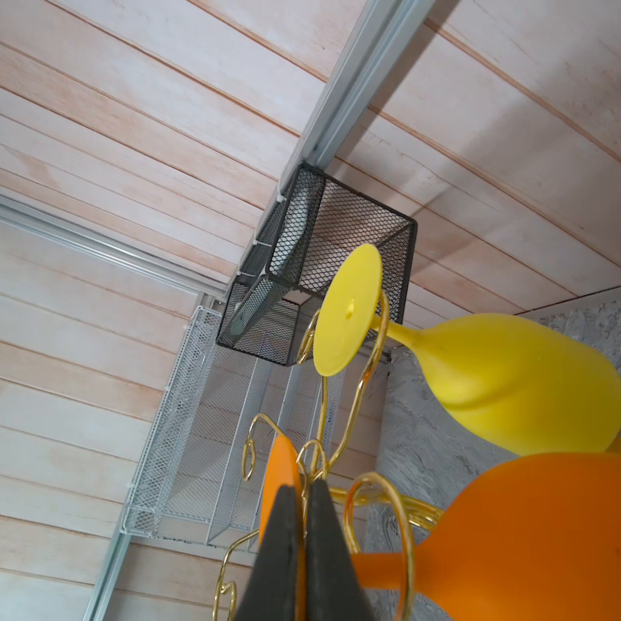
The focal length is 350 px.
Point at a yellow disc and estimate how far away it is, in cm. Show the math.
Position in the image: (348, 305)
Endpoints: (325, 375), (372, 245)
Apparent span = sqrt((372 - 325)**2 + (375 - 245)**2) = 138 px
True span ~ 7.4 cm
Distance = focal length * true span / apparent span = 350 * 7.4 / 138 = 18.8 cm
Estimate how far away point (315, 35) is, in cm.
27.0
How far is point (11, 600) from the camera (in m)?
0.536
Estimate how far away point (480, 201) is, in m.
0.357
